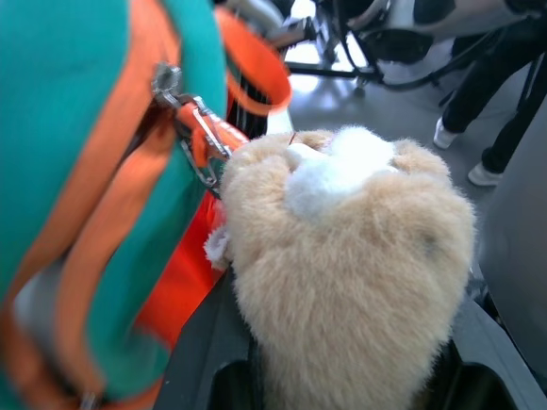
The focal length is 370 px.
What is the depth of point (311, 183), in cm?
6.5
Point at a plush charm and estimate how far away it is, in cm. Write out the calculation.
Location: (346, 236)
Edges: (236, 289), (462, 289)
Apparent size = 462 - 236 = 226 px
Real size: about 3.9 cm
Depth = focal length * real size / apparent size = 370 * 3.9 / 226 = 6.4 cm
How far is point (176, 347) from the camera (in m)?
0.064
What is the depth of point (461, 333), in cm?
6.5
